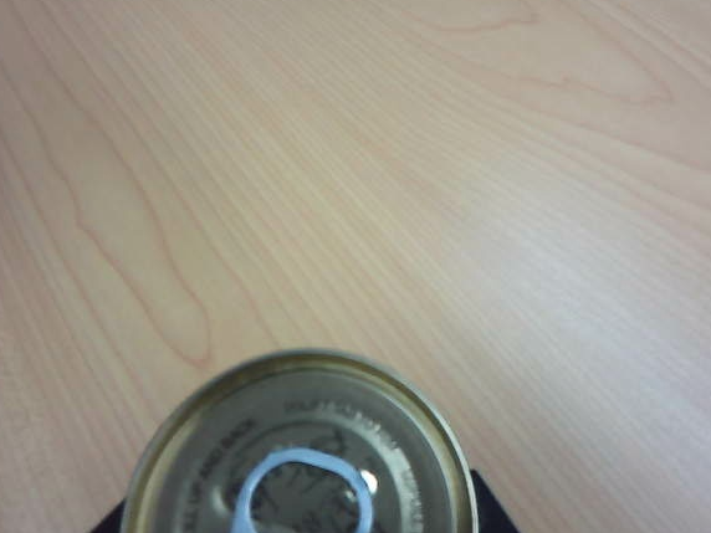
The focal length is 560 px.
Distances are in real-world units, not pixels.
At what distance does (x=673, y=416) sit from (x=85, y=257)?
8.04 inches

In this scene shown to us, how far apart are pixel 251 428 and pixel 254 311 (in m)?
0.10

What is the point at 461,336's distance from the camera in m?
0.18

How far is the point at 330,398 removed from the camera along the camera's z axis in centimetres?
9.9

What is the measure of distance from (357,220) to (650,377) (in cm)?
11.0

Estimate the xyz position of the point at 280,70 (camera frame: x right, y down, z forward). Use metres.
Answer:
(-0.034, -0.088, 0.257)

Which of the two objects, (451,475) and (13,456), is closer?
(451,475)

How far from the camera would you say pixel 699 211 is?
0.653ft

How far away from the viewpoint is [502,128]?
8.95 inches

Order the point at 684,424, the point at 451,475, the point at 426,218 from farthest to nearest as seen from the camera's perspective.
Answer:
1. the point at 426,218
2. the point at 684,424
3. the point at 451,475

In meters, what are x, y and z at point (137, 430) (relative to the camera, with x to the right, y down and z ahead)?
(-0.067, 0.051, 0.176)

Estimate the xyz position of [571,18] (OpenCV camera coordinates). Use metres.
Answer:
(0.098, -0.113, 0.259)

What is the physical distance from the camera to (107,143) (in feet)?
0.79

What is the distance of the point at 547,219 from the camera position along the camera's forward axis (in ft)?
0.67

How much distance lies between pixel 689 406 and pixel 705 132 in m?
0.11

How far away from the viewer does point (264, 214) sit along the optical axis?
8.48 inches

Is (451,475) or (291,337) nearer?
(451,475)

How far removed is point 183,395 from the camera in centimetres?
18.0

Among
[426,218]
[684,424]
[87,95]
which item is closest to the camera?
[684,424]

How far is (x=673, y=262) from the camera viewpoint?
7.46 inches

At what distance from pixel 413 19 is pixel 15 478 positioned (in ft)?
0.79

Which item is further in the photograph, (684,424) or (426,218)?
(426,218)

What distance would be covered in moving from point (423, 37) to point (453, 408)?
0.567 ft
